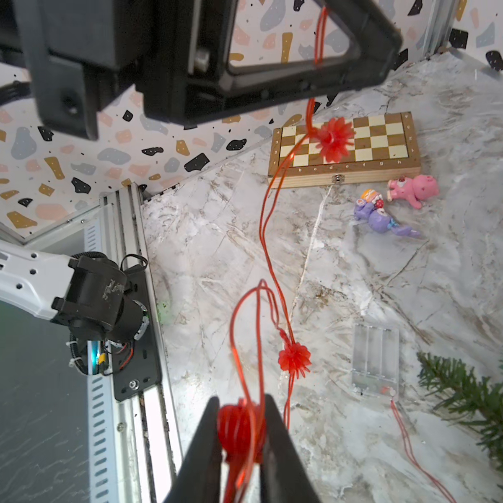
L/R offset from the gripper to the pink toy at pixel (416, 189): 26 centimeters right
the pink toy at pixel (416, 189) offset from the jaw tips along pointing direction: 35 centimeters
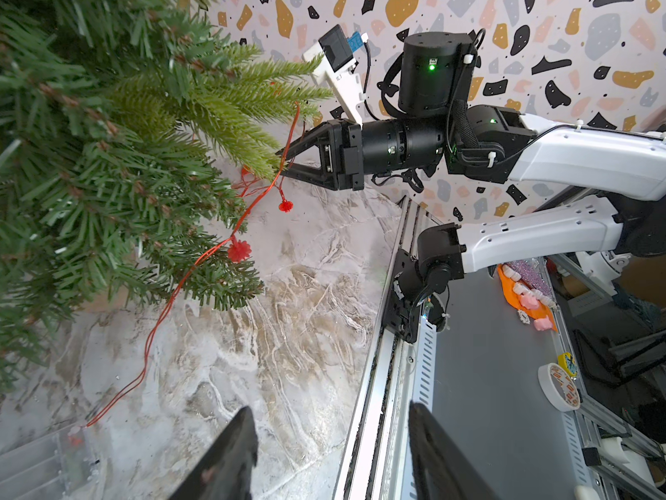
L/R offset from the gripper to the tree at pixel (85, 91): 11 centimeters left
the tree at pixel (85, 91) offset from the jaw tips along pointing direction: 8 centimeters
